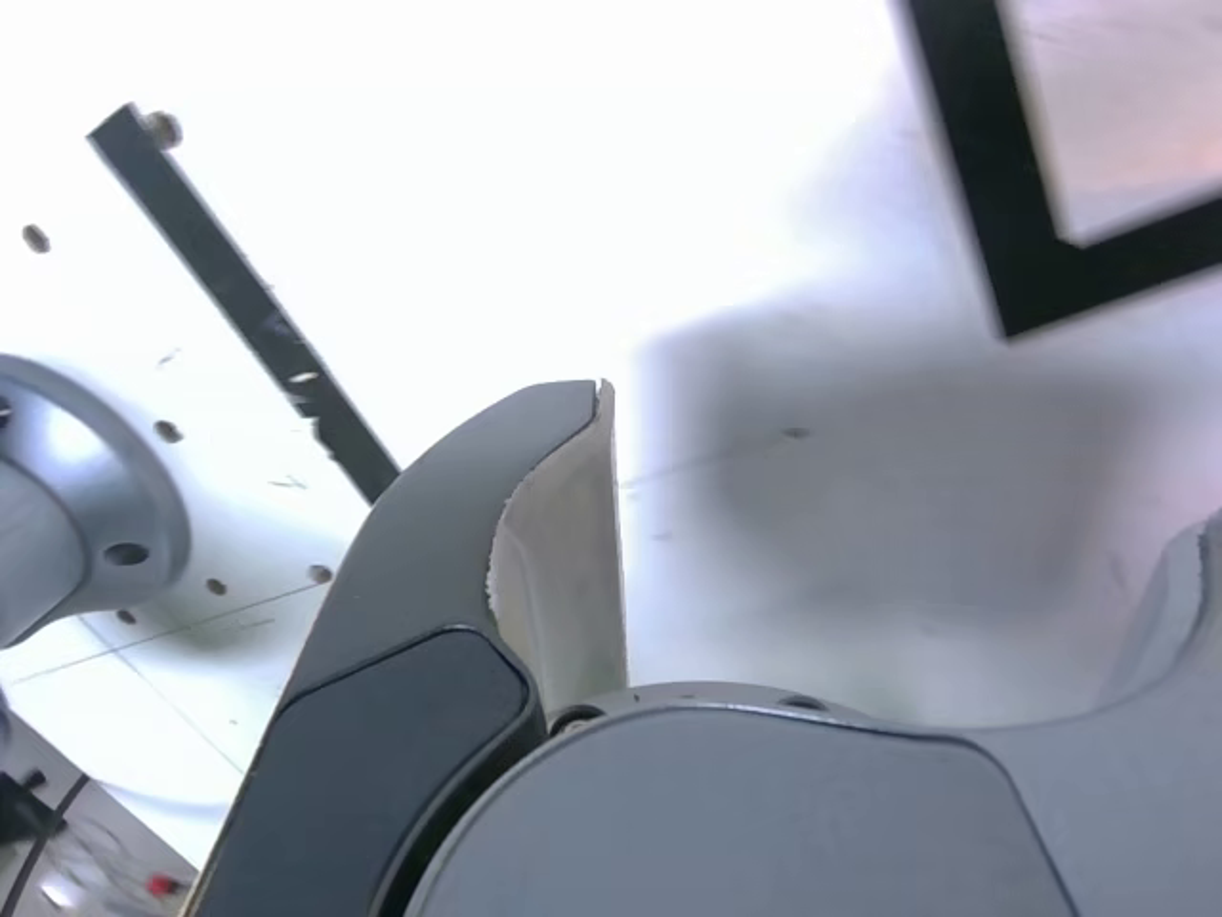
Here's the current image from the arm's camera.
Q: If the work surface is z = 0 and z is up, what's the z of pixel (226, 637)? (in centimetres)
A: 0.0
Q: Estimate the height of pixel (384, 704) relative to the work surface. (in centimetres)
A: 13.9
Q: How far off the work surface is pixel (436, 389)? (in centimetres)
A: 0.0
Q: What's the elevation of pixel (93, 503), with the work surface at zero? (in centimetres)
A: 1.8
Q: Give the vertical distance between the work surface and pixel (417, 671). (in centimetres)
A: 13.5
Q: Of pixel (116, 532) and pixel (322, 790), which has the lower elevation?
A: pixel (116, 532)
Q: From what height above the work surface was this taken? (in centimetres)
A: 17.9
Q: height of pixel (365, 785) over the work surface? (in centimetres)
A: 14.6
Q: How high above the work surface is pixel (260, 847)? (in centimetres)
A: 15.2
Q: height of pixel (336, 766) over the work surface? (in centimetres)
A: 14.5
